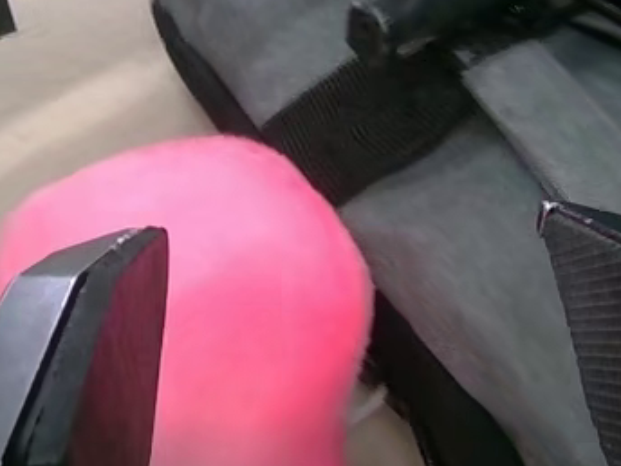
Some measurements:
What's the depth of the surface at column 264, row 239 in this frame? -> approximately 5.8 inches
Give the 3D distance separating the surface at column 425, row 430 and the surface at column 358, row 201. -> approximately 2.1 inches
What's the distance from my viewpoint to the surface at column 231, row 454? -> approximately 5.3 inches
What is the depth value of the surface at column 425, row 430? -> approximately 6.4 inches
Need the farther of the surface at column 475, row 33 and the surface at column 24, row 286 from the camera. -> the surface at column 475, row 33
Tell me how far it is between the surface at column 231, row 454 and the surface at column 24, row 286. -> approximately 2.9 inches
What's the distance to the surface at column 358, row 201 from the camera position? -> approximately 6.7 inches
From this vantage point, how far off is the surface at column 571, row 94? -> approximately 6.0 inches
